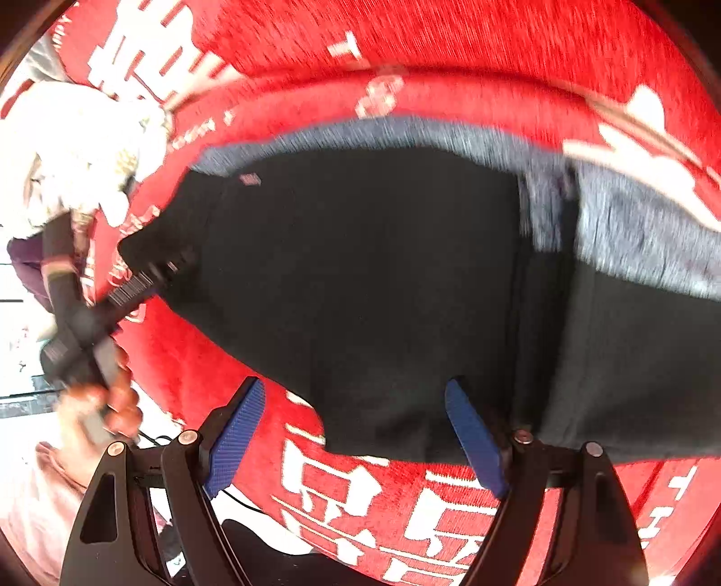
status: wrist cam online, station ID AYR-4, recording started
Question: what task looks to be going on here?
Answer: folding or straightening clothing

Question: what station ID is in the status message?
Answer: AYR-4

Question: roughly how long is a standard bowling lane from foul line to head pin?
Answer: It's 60 feet, or about 18.3 metres, from the foul line to the head pin.

Question: what depth is the black pants seen at (370, 280) at
Answer: 15.8 centimeters.

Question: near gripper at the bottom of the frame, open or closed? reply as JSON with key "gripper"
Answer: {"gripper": "open"}

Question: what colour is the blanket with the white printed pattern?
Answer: red

Question: Can you estimate how far the spot at pixel (334, 88) is from the black pants seen at (370, 280)?
Answer: 23.0 centimeters.

Question: Is the spot at pixel (334, 88) set back farther from the camera than the spot at pixel (317, 311)?
Answer: Yes.

